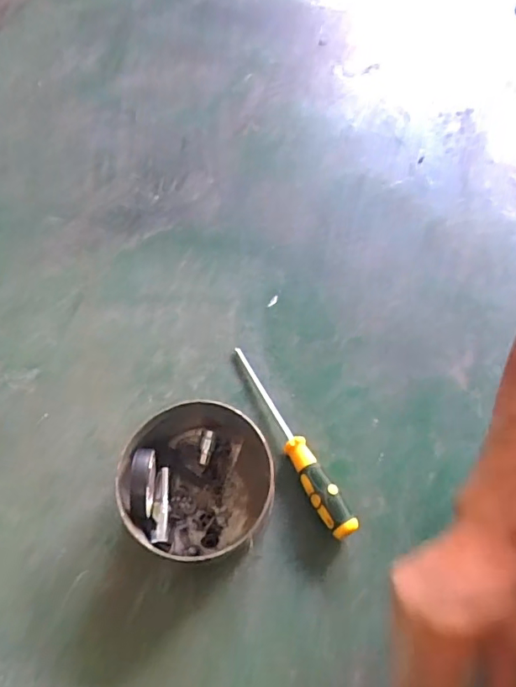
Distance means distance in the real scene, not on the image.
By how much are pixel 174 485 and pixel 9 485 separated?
0.611 feet

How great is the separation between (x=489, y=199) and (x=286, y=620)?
2.040 ft

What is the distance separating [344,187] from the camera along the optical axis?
0.739m

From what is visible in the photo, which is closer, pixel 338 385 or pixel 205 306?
pixel 338 385

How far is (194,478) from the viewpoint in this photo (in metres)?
0.550

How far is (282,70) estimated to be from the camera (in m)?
0.863

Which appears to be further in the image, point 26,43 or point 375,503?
point 26,43

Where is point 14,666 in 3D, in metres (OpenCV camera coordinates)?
(-0.231, 0.307, 0.477)

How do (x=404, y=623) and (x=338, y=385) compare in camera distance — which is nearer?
(x=404, y=623)

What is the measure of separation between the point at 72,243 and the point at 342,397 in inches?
17.98

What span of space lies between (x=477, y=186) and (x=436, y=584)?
61.6 centimetres

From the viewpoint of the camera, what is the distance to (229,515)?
0.530 metres

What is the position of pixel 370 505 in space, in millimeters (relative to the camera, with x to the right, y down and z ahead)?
(120, 173, 537)

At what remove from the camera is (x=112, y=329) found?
2.156 ft

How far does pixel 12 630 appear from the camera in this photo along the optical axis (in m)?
0.493

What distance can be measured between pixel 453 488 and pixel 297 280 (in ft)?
1.051

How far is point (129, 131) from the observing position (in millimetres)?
879

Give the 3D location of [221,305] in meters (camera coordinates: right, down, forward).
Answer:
(-0.049, -0.051, 0.671)

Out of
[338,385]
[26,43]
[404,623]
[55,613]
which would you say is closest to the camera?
[404,623]

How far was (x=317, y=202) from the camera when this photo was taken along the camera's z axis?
72.4 centimetres

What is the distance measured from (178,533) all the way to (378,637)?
0.214 meters

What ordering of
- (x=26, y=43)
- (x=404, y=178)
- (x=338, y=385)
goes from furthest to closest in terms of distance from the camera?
(x=26, y=43)
(x=404, y=178)
(x=338, y=385)

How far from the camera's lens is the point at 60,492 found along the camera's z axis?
0.554 m
